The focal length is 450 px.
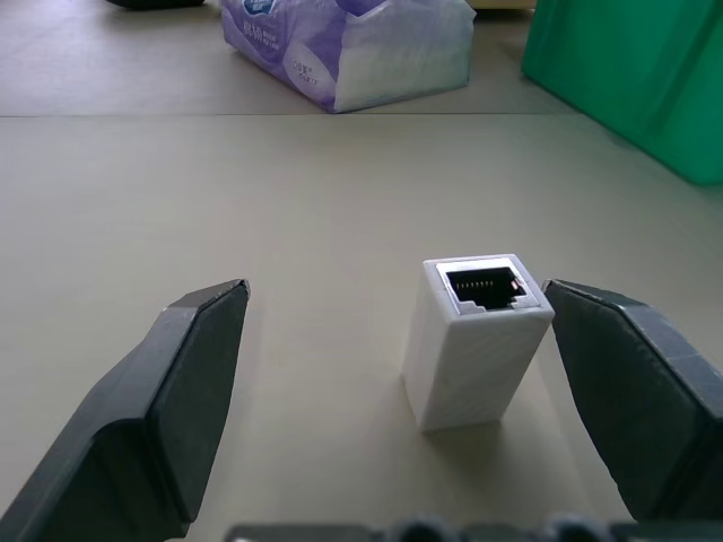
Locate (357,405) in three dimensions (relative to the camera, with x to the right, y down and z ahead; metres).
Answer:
(-0.001, 0.030, 0.099)

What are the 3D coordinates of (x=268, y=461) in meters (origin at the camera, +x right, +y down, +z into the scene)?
(-0.019, 0.038, 0.088)

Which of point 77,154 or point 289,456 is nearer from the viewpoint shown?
point 289,456

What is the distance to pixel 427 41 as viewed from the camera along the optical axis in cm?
21.9

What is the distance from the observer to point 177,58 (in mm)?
260

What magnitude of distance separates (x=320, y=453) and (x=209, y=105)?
180mm

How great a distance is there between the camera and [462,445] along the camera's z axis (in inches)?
3.75

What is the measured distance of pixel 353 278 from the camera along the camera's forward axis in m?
0.13

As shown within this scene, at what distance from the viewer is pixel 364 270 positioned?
13.1 centimetres

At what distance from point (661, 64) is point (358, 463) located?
7.91 inches

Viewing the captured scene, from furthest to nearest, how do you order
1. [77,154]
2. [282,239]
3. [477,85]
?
[477,85] > [77,154] > [282,239]

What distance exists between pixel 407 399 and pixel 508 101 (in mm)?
200

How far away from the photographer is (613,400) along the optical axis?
78 millimetres

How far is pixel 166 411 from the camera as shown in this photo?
6.0 centimetres

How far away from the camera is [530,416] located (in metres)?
0.10

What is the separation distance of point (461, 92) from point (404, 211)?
130 mm

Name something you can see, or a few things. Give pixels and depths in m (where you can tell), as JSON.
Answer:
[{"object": "white coupler", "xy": [475, 340], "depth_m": 0.080}, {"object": "bench", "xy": [227, 203]}]

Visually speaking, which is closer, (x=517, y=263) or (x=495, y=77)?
(x=517, y=263)
